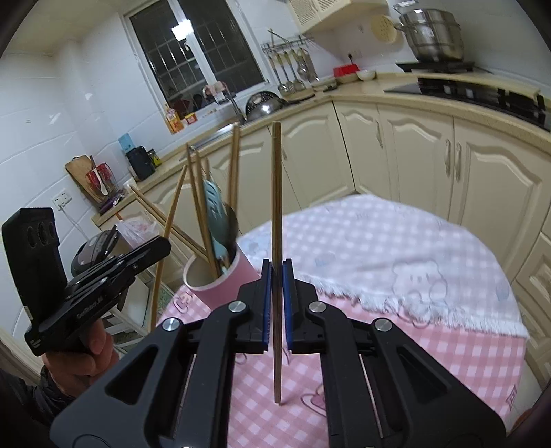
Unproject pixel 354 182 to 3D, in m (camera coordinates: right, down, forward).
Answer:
(0.554, -0.214, 1.456)

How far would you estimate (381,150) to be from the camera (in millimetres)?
954

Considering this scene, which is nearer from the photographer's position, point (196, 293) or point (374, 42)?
point (196, 293)

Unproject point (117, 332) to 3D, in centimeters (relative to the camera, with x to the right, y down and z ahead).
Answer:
(-77.1, 58.0, 67.8)

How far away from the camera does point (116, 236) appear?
77.3 centimetres

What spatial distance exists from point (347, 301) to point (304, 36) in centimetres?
194.5

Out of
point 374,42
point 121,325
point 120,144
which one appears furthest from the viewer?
point 120,144

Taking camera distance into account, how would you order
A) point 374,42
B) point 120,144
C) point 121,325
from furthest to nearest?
1. point 120,144
2. point 374,42
3. point 121,325

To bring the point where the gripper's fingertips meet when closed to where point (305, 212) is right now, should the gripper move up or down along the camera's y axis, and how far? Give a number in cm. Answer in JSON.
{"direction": "up", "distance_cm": 3.7}

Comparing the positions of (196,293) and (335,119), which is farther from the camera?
(335,119)

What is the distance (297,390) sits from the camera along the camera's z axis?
6.85 inches

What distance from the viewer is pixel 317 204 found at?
1.468 meters

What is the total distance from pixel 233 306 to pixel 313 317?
32 mm

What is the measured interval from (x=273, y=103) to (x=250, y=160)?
412 mm

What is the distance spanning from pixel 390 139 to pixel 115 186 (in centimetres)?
177.9

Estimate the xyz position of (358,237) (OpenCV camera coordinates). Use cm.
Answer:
(13.0, 4.1, 32.3)

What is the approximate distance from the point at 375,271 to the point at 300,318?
22.7 cm

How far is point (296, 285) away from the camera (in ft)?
0.321

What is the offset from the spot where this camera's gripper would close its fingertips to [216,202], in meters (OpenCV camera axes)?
(-0.076, -0.048, 0.126)

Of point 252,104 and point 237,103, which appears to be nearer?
point 252,104

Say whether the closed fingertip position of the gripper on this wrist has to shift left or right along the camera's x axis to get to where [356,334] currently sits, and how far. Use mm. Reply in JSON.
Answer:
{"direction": "right", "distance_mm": 30}

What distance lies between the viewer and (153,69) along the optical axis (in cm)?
124.1

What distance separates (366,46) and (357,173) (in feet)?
3.409

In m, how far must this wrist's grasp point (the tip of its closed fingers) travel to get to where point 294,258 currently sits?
0.219

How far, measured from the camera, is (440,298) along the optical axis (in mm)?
184

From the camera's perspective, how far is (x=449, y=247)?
227 mm

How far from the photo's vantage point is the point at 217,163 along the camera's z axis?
114.8 centimetres
